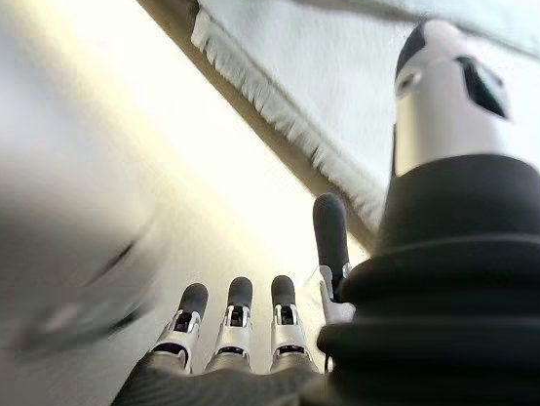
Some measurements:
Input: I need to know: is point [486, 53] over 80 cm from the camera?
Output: no
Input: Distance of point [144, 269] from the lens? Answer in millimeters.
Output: 520
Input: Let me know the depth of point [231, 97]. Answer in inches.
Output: 22.8
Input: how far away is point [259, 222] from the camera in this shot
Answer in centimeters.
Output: 58.5
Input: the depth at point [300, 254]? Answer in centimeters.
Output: 60.2
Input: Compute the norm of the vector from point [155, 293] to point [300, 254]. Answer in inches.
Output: 11.1
